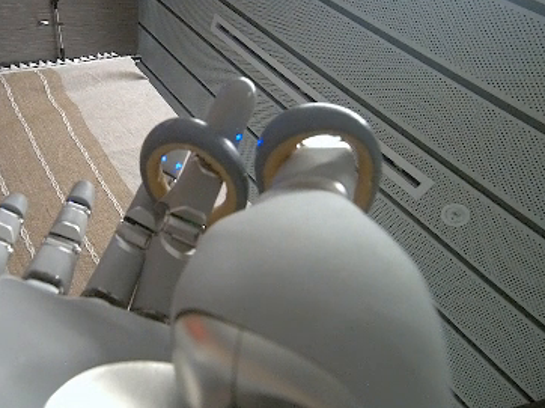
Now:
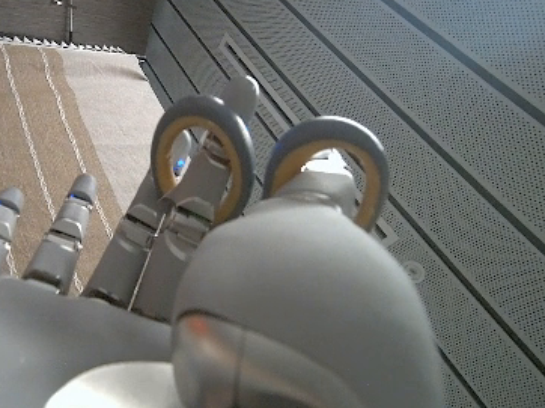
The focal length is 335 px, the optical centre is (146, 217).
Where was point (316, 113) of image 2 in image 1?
[324, 74]
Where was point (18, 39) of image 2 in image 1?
[15, 67]
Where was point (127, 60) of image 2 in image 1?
[123, 63]
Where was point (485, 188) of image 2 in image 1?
[522, 111]
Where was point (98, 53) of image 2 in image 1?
[94, 62]
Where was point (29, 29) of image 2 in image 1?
[22, 55]
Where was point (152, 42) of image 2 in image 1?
[143, 40]
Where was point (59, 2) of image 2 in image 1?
[45, 22]
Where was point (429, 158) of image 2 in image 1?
[454, 93]
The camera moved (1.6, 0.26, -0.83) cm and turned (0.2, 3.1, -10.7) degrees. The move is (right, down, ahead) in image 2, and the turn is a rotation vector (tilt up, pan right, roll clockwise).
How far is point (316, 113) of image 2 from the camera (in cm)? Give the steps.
Match in image 1: (324, 74)
Lens distortion: small, but non-square pixels can throw off triangulation
Depth by eye ≈ 140.1 cm
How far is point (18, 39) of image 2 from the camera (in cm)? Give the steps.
Match in image 1: (15, 67)
Lens distortion: small, but non-square pixels can throw off triangulation
Depth by eye ≈ 102.5 cm
